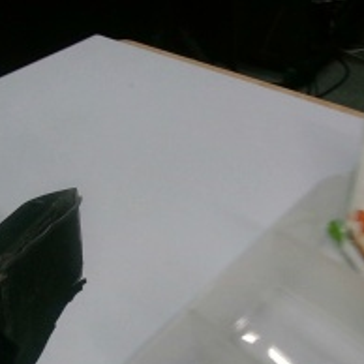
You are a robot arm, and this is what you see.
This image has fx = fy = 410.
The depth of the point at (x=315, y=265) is 24.5 cm.
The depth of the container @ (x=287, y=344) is 25.8 cm.
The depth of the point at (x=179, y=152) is 43.5 cm.
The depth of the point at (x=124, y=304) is 29.9 cm.
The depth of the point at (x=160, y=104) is 51.7 cm.
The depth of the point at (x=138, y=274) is 31.9 cm.
